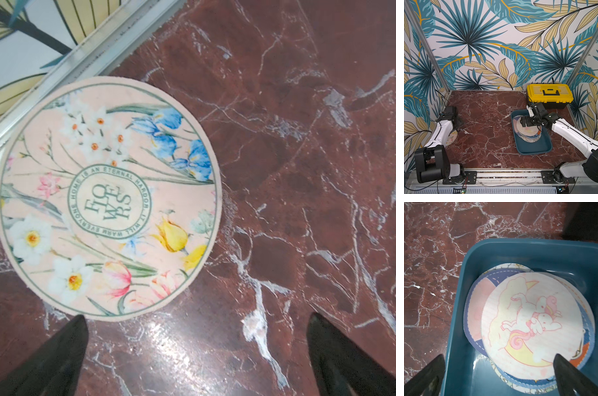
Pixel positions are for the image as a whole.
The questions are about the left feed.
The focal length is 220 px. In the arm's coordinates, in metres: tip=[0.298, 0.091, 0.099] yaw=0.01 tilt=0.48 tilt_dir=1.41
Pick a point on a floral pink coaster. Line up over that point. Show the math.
Floral pink coaster: pixel (107, 195)
Where the gripper would land: (187, 264)
Offset right in the picture ≈ -0.063 m
Offset up in the picture ≈ 0.052 m
Picture right, in the arm's axes = (cos(yaw), sin(yaw)) = (cos(0.01), sin(0.01)) = (1.000, 0.010)
Picture up, in the arm's axes = (-sin(yaw), cos(yaw)) = (-0.010, 1.000)
Move = offset right × picture right + offset up × picture up = -0.063 × (1.000, 0.010) + 0.052 × (-0.010, 1.000) = (-0.064, 0.051) m
Goal = tip + move = (0.298, 0.091) + (-0.064, 0.051) = (0.234, 0.142) m
Distance to move = √((-0.064)² + 0.051²) = 0.082 m
Lined up before the move (within 0.02 m)? 0.082 ≥ 0.02, so no
